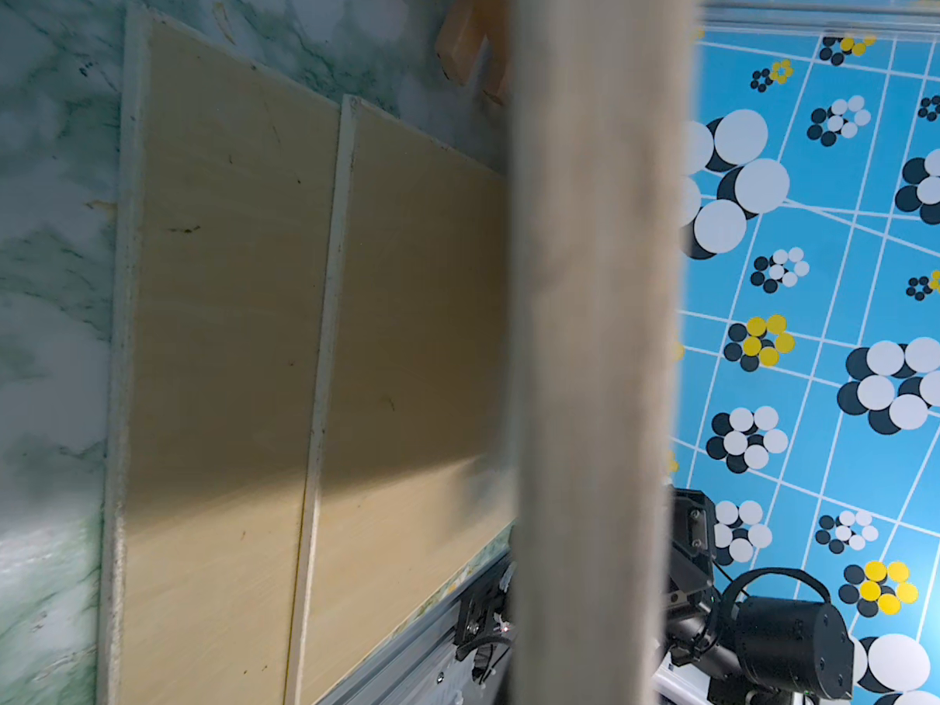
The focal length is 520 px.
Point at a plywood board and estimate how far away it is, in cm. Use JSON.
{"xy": [227, 133], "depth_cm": 19.0}
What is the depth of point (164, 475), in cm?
19.7
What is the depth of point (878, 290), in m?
0.755
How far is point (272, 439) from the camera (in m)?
0.239
